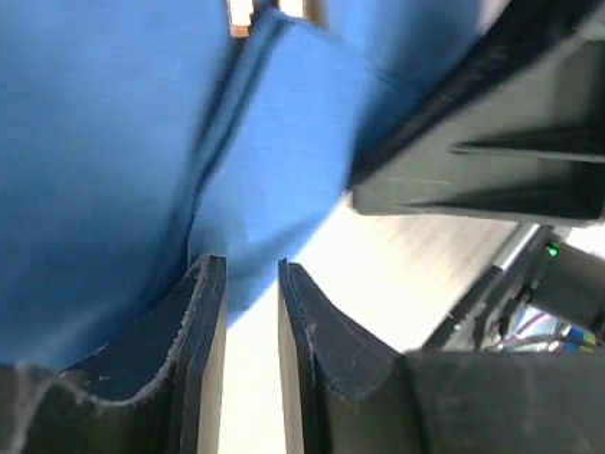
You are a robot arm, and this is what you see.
Is the point at (x=6, y=369) nearer the camera than the point at (x=431, y=170), or is it the reverse? -> point at (x=6, y=369)
Would you say the point at (x=169, y=107) or the point at (x=58, y=113) is farther from the camera? -> point at (x=169, y=107)
please estimate depth for the point at (x=175, y=176)
Answer in cm. Number only. -> 13.3
Depth of the point at (x=329, y=121) from the viewer, in cm? Number only. -> 17.0
